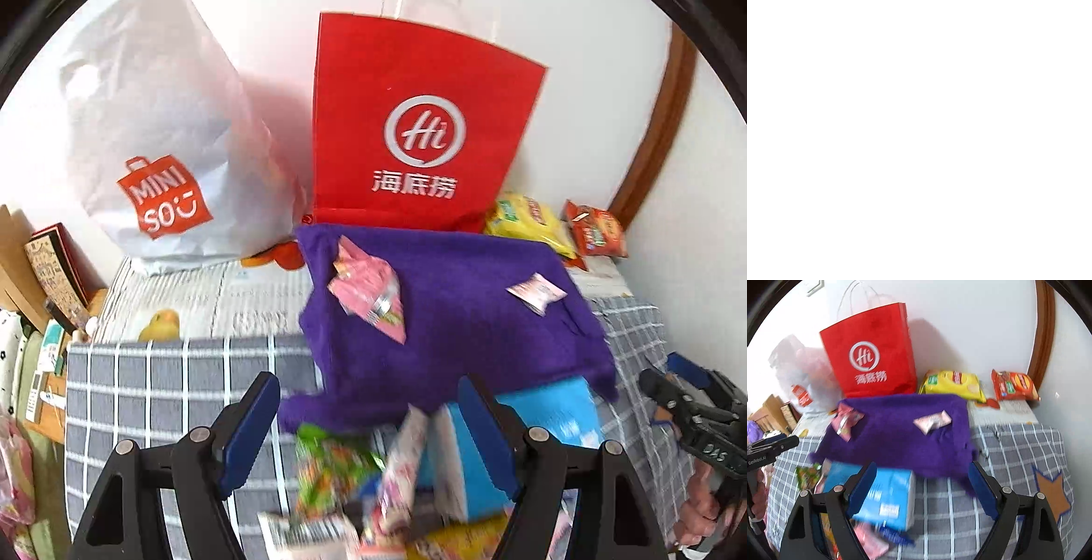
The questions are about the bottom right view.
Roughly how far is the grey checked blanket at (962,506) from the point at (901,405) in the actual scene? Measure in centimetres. around 27.9 cm
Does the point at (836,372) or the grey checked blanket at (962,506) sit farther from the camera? the point at (836,372)
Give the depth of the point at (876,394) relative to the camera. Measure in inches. around 14.2 in
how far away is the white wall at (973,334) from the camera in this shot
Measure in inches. around 12.7 in
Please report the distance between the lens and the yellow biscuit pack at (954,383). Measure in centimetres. around 35.7 cm
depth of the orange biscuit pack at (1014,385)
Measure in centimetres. around 34.7 cm
